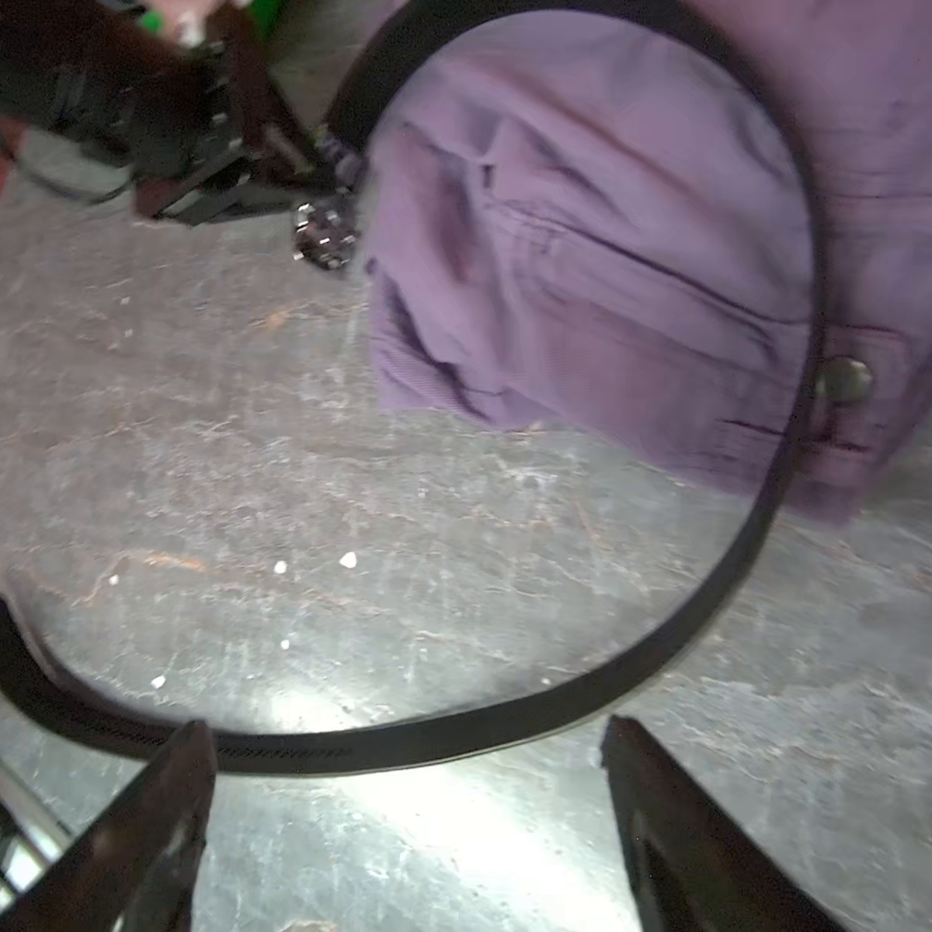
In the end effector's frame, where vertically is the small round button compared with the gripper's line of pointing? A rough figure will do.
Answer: That's 0.02 m up, gripper frame.
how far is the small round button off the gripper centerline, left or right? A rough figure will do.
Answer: 0.17 m to the right, more or less.
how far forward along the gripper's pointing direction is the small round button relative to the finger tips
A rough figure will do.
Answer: About 0.14 m, forward only.
